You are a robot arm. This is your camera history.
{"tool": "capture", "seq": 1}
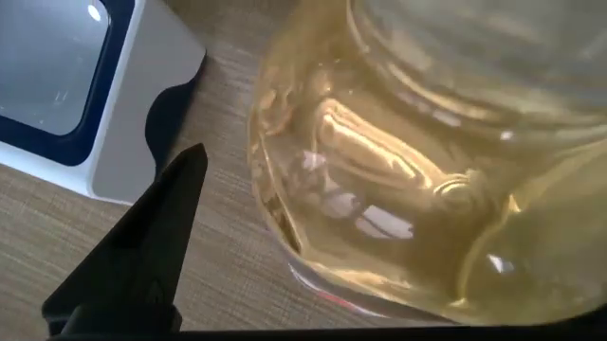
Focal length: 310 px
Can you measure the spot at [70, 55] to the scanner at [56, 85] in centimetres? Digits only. 1.6
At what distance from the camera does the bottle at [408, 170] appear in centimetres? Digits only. 17.4
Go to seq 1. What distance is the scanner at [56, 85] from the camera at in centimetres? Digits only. 15.2
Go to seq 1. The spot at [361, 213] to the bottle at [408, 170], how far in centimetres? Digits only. 3.5
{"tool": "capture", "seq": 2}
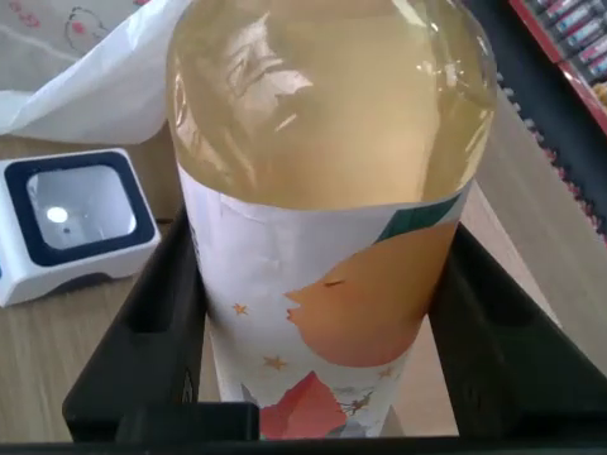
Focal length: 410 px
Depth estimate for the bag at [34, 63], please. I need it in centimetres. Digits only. 39.8
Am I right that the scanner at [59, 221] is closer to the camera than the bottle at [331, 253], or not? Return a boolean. False
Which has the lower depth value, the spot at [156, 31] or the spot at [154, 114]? spot at [156, 31]
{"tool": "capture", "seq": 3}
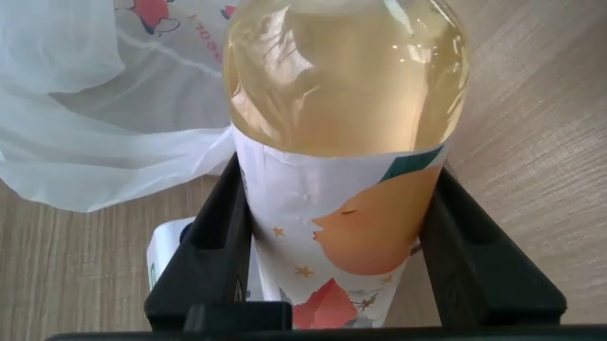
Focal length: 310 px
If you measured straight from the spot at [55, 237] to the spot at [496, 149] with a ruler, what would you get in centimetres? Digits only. 43.1
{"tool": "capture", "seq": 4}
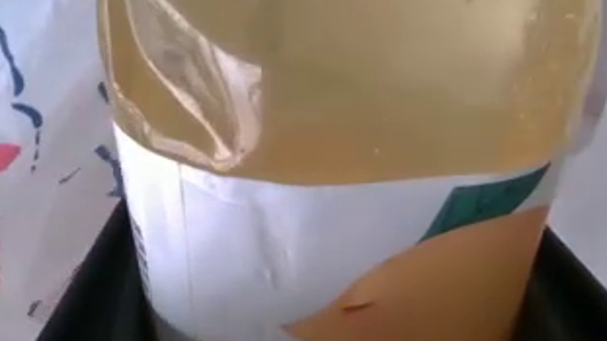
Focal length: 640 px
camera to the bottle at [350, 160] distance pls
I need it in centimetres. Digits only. 7.0
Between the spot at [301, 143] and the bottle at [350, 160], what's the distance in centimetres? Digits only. 0.6
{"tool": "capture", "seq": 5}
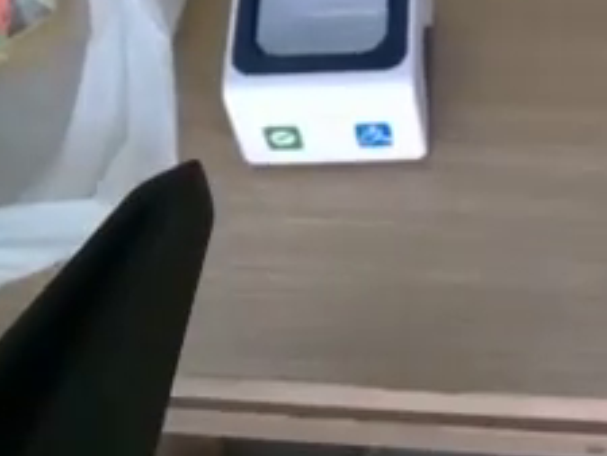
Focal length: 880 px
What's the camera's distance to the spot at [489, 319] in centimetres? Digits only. 41.1
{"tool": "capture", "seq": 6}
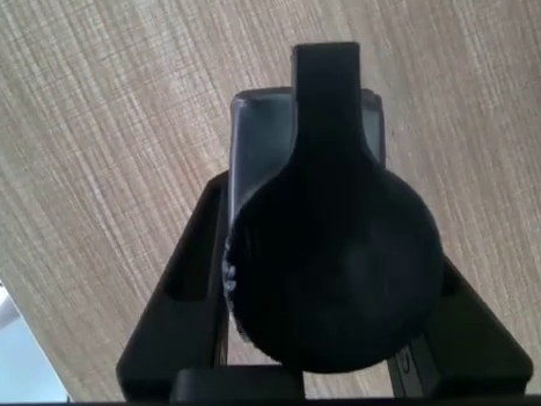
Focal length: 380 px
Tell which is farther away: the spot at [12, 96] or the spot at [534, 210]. spot at [534, 210]
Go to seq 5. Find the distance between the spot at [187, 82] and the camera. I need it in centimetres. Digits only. 52.4
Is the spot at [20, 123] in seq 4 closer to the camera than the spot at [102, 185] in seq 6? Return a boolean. True
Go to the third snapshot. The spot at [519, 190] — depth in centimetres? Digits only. 34.3
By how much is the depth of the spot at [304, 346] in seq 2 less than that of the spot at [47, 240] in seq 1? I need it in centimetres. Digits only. 11.5
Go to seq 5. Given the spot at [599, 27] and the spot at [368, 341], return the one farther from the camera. spot at [599, 27]
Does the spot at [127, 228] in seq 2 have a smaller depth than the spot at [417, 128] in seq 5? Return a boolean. True
